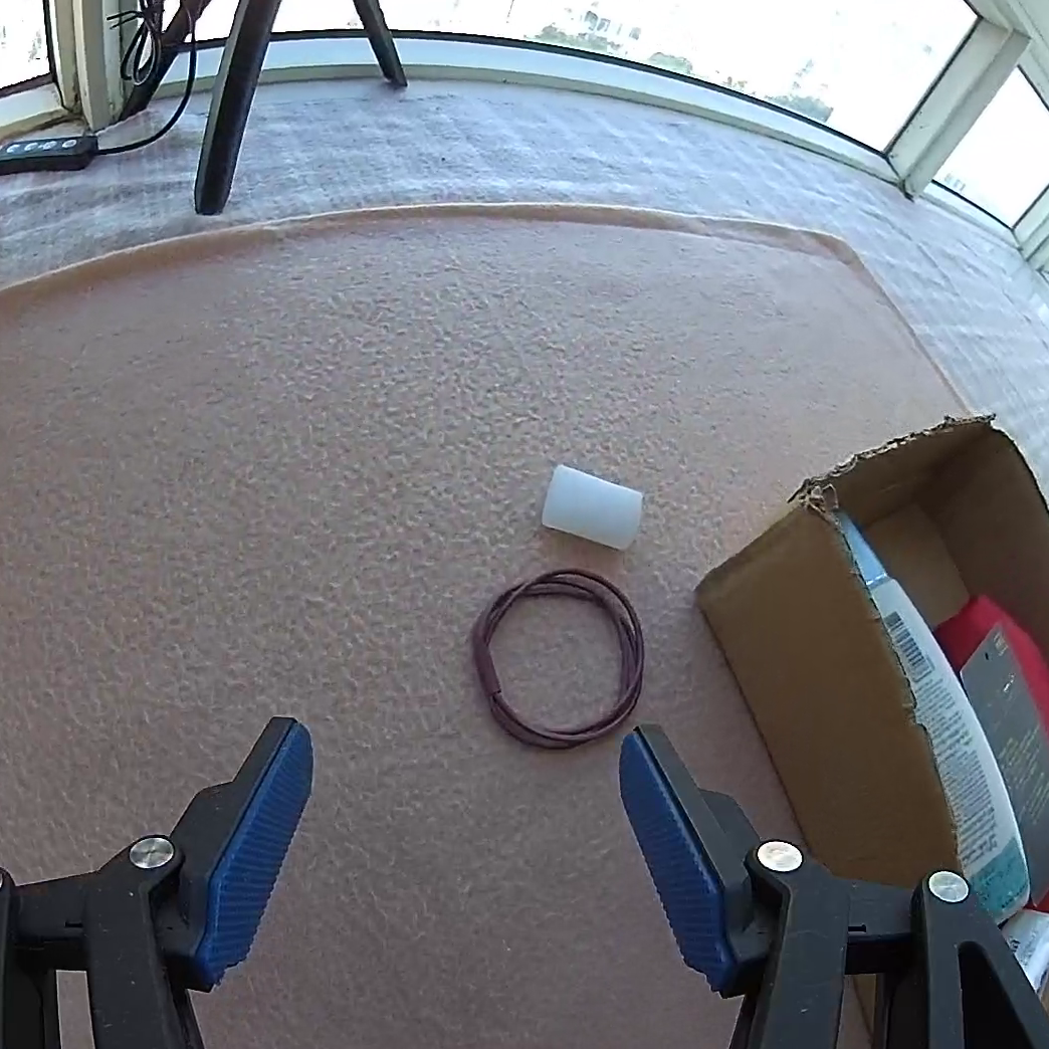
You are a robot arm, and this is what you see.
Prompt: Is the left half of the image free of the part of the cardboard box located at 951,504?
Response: Yes.

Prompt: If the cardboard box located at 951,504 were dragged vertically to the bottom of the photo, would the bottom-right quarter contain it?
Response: Yes.

